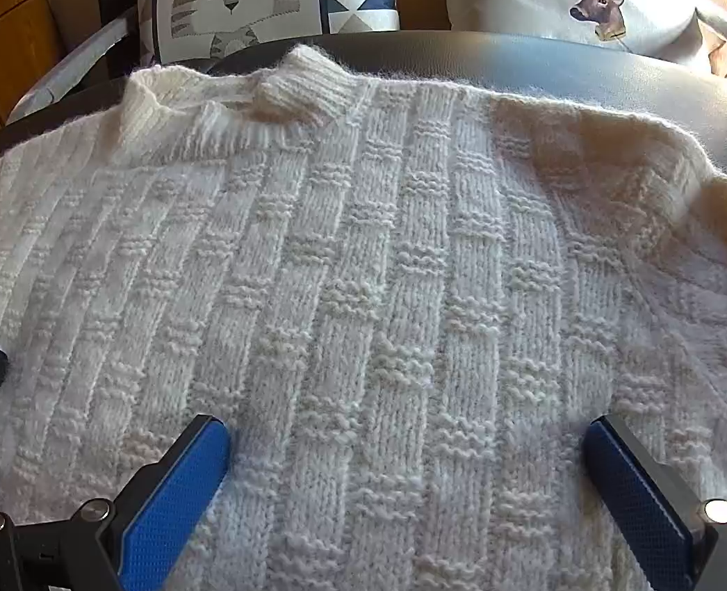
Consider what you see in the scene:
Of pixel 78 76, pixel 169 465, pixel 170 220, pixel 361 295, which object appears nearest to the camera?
pixel 169 465

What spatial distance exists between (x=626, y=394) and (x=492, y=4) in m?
0.644

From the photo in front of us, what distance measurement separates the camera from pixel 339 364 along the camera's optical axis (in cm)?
12.6

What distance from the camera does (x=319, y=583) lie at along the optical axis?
0.091 meters

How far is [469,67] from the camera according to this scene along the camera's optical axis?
0.254m

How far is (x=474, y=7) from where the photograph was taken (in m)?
0.542

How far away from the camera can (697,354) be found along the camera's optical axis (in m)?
0.113

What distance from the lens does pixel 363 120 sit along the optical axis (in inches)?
7.16

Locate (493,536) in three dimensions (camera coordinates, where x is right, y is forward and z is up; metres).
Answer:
(0.033, 0.095, -0.063)

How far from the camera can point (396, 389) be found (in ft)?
0.395

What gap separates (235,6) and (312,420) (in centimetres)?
74.2

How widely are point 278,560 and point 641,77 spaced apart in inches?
14.44

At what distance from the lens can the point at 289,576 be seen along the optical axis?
0.093 meters

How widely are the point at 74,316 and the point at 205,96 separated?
141 mm

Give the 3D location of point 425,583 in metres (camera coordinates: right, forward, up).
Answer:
(0.014, 0.090, -0.073)

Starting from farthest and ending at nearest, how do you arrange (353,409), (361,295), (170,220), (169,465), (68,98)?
(68,98) → (170,220) → (361,295) → (353,409) → (169,465)

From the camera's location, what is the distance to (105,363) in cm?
13.4

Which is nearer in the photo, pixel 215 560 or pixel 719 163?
pixel 215 560

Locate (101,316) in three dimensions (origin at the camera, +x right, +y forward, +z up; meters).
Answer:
(-0.104, 0.145, -0.008)

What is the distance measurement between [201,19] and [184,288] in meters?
0.704

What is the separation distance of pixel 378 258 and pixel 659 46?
0.730 m

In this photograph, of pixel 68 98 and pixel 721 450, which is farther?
pixel 68 98
